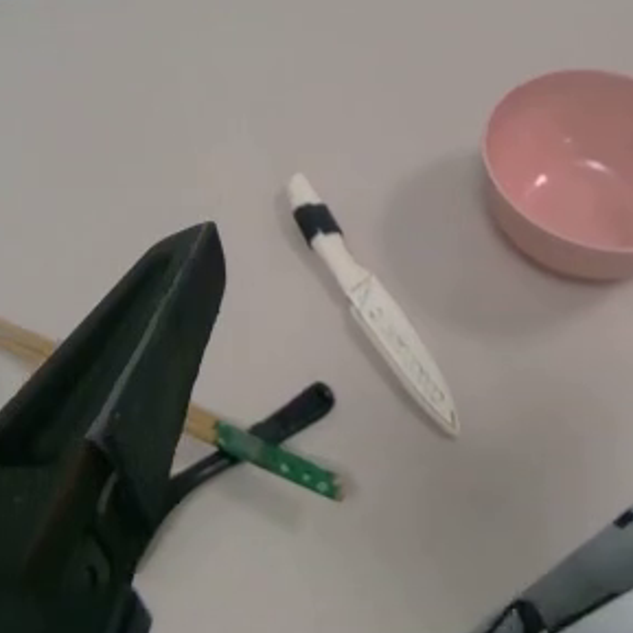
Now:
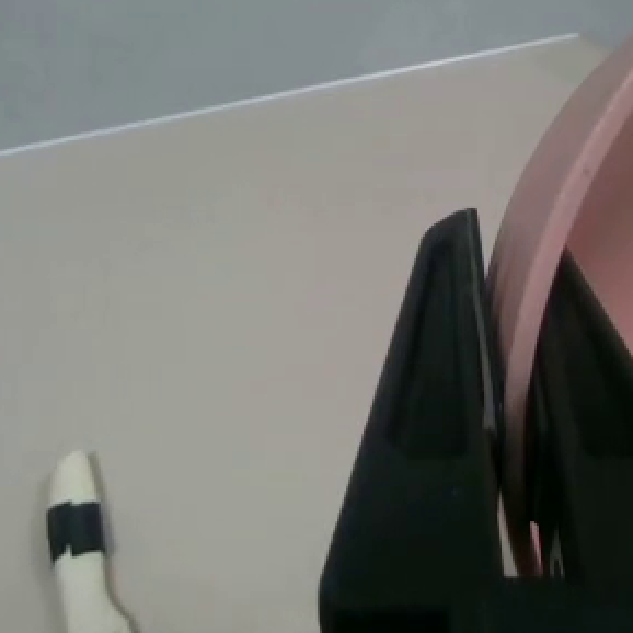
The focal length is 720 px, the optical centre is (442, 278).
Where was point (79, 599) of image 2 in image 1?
[337, 260]
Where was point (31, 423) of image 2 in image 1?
[250, 159]
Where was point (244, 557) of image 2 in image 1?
[435, 234]
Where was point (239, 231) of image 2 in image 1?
[354, 6]
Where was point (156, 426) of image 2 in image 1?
[343, 155]
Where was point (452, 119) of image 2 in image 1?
out of view
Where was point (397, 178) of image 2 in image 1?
out of view
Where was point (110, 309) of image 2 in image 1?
[275, 74]
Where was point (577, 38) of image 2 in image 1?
out of view
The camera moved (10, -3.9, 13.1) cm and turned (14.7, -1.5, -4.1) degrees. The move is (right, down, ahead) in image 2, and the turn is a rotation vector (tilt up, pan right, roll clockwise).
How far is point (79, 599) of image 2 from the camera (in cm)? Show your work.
Match in image 1: (337, 260)
Lens distortion: small
With the camera's turn undone = (337, 260) rotated by (-14.7, 1.5, 4.1) degrees = (349, 440)
Parallax in x = 349 - 79 = 270 px
Pixels from centre = 349 - 442 = -93 px
Depth = (focal length * move right - pixels from centre * move ahead) / parallax = (720 * 10 - (-93) * 13.1) / 270 = (7200 - (-1218.3)) / 270 = 8418.3 / 270 = 31.2 cm
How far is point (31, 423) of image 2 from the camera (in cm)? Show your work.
Match in image 1: (250, 159)
Lens distortion: small
With the camera's turn undone = (250, 159) rotated by (-14.7, 1.5, 4.1) degrees = (274, 332)
Parallax in x = 274 - 31 = 243 px
Pixels from centre = 274 - 442 = -168 px
Depth = (focal length * move right - pixels from centre * move ahead) / parallax = (720 * 10 - (-168) * 13.1) / 243 = (7200 - (-2200.8)) / 243 = 9400.8 / 243 = 38.7 cm
